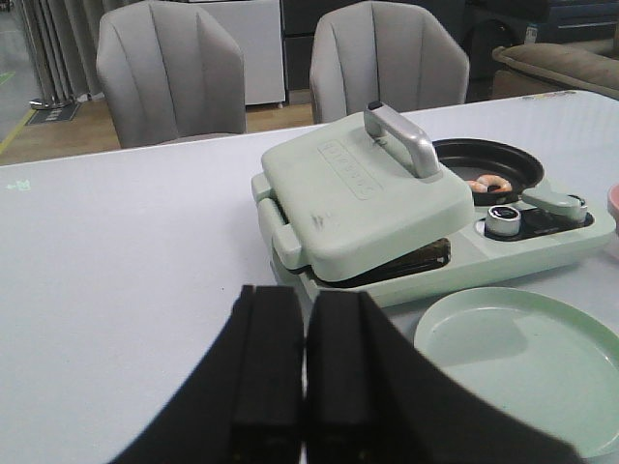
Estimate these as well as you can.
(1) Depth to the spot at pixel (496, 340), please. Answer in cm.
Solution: 44.5 cm
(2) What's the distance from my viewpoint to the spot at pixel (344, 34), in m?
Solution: 1.404 m
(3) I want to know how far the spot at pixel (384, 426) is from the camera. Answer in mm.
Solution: 74 mm
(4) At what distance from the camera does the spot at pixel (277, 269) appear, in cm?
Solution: 51.1 cm
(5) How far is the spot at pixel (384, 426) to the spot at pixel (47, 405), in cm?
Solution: 43.1 cm
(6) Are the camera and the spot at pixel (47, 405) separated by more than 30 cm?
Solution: Yes
